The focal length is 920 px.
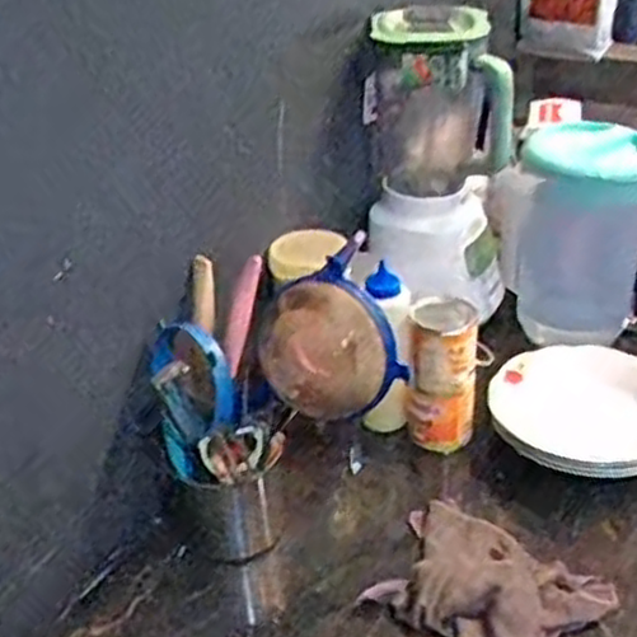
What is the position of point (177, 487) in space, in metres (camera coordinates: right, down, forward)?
(-0.140, 0.167, 0.911)

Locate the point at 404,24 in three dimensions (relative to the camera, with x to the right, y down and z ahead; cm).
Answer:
(10.1, -34.2, 107.7)

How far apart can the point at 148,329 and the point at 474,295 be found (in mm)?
516

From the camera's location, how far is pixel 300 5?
110.3 centimetres

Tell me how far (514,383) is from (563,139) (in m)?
0.322

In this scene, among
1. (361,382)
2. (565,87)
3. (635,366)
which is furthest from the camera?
(565,87)

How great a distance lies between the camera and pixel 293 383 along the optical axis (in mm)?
828

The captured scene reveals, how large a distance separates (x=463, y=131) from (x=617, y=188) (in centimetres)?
21.6

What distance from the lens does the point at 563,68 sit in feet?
5.362

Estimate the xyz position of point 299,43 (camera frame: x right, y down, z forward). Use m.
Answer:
(-0.023, -0.331, 1.118)

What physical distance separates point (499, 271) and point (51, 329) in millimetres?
611

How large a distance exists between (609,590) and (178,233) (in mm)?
528

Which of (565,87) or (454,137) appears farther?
(565,87)

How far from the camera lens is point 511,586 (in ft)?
2.728

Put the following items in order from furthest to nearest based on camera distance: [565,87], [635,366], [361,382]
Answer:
[565,87] > [635,366] > [361,382]

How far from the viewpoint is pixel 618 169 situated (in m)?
1.139

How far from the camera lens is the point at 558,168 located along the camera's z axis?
3.844 feet

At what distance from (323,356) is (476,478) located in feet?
0.925

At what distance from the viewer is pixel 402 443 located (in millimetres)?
1027

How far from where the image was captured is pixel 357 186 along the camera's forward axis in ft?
3.895

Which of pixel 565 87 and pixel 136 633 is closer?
pixel 136 633

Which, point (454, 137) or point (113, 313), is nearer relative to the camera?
point (113, 313)

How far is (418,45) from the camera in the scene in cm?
104.7
